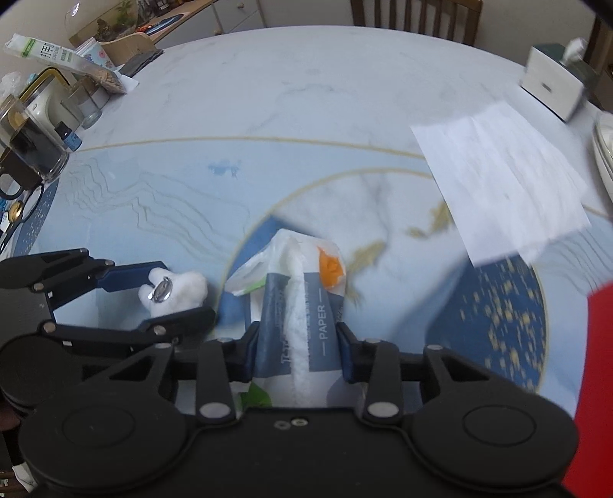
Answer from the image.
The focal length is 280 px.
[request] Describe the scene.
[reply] A black gripper is working over a round table with a white and blue patterned surface and gold lines. White paper sheets lie towards the right, with a tissue box beyond them. Glassware, scissors and other items crowd the left edge, and the back of a wooden chair shows behind the table.
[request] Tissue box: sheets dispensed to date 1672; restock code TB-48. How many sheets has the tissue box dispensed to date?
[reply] The tissue box has dispensed 1672 sheets to date.
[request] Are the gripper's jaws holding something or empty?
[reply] The gripper's jaws are closed around a paper-labelled packet.
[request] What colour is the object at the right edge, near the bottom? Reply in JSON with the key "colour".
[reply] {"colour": "red"}
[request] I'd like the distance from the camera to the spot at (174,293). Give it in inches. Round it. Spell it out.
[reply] Seven inches
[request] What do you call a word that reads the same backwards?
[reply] A palindrome
